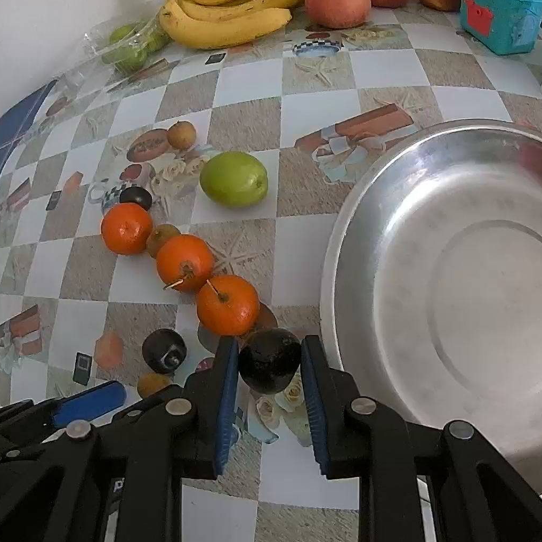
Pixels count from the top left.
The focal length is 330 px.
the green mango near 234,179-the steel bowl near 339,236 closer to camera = the steel bowl
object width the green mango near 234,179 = 0.047m
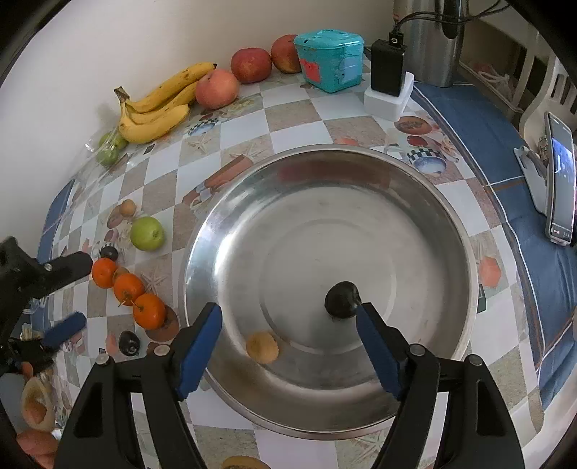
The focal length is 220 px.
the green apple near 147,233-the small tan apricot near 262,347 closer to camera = the small tan apricot
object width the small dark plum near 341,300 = 0.027m
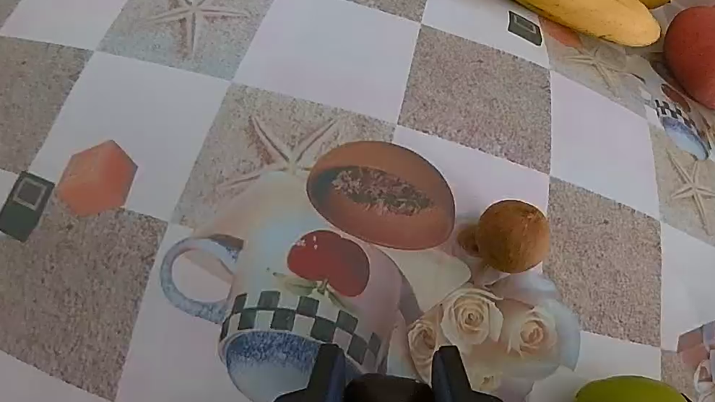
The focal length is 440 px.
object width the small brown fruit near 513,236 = 0.026m
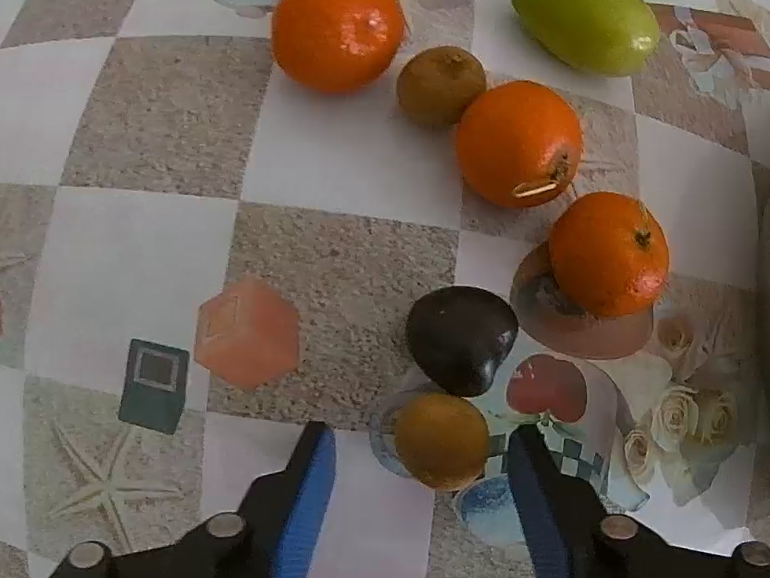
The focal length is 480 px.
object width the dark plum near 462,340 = 0.027m
